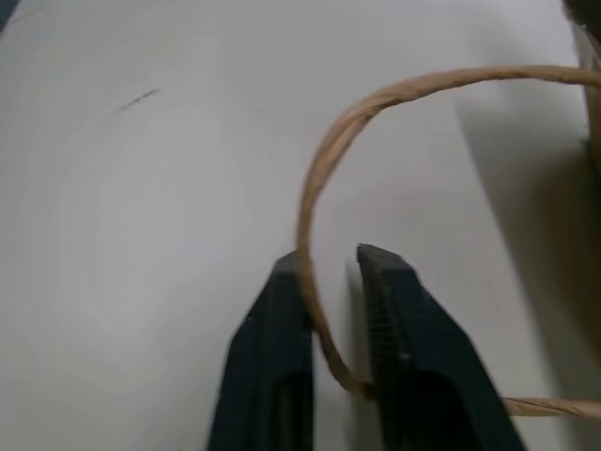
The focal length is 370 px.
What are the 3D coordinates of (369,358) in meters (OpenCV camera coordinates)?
(0.016, 0.029, 0.081)

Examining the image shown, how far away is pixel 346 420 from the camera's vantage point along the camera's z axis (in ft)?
0.260

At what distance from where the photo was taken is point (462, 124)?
14.4cm

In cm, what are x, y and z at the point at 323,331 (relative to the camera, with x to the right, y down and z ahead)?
(0.6, 2.2, 7.8)

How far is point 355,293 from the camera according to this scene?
0.099 metres

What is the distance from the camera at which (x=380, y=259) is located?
8.3 cm

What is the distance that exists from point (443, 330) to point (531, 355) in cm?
5.9

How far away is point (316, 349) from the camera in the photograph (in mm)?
81

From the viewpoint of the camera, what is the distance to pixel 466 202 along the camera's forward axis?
0.130 m

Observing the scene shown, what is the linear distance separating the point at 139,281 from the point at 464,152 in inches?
4.76

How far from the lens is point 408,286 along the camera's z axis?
74mm

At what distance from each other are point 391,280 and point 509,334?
0.058 m

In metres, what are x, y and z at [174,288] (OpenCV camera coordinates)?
(-0.033, 0.017, 0.099)

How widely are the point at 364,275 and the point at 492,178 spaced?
0.278 feet

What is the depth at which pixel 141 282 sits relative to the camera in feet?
0.326

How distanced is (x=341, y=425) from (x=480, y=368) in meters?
0.033

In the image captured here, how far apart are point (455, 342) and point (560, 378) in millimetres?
64

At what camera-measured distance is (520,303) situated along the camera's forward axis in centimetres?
11.5
